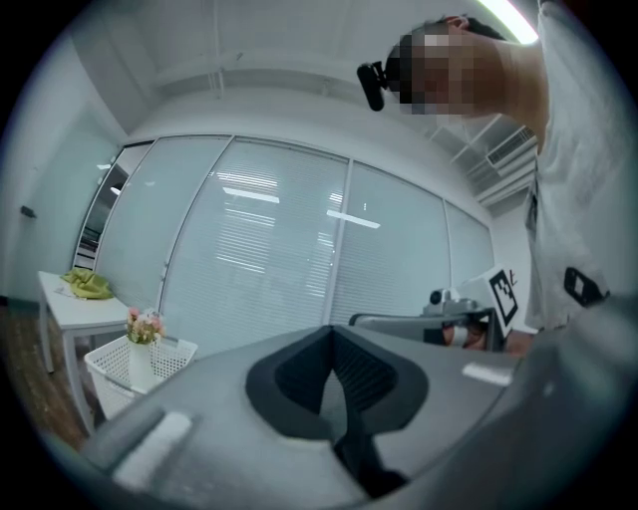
### the depth at the spot at pixel (343, 208)?
A) 0.690 m
B) 1.103 m
C) 0.431 m
B)

### Give the depth of the spot at pixel (275, 210) relative to the camera.
A) 1.776 m
B) 1.014 m
B)

### In this picture, how far from the camera is the spot at pixel (363, 151)?
A) 0.636 m
B) 0.909 m
C) 1.299 m
D) 0.445 m
C)

